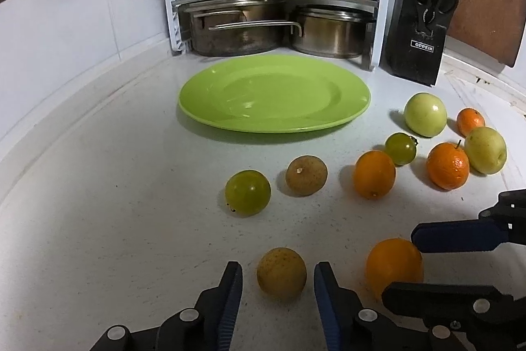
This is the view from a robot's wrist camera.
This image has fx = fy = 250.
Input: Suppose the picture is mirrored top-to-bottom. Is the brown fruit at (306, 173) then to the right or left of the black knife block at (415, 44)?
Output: left
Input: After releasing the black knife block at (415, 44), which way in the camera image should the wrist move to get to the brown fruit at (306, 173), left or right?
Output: left
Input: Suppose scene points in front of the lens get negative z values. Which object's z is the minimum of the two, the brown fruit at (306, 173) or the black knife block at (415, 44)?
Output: the black knife block
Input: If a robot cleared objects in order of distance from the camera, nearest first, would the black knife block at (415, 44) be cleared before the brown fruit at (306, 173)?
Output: no
